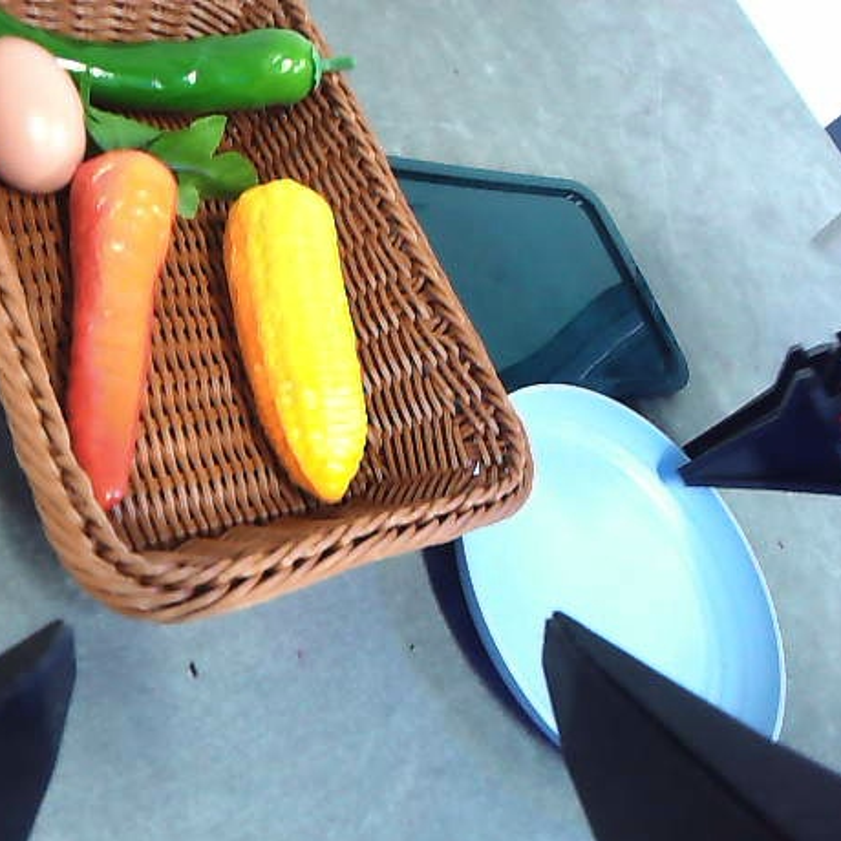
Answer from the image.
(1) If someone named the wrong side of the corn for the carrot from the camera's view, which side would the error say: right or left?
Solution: right
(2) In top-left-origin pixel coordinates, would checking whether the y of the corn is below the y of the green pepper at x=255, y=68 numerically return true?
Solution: no
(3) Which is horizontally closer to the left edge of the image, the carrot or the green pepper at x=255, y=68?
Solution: the carrot
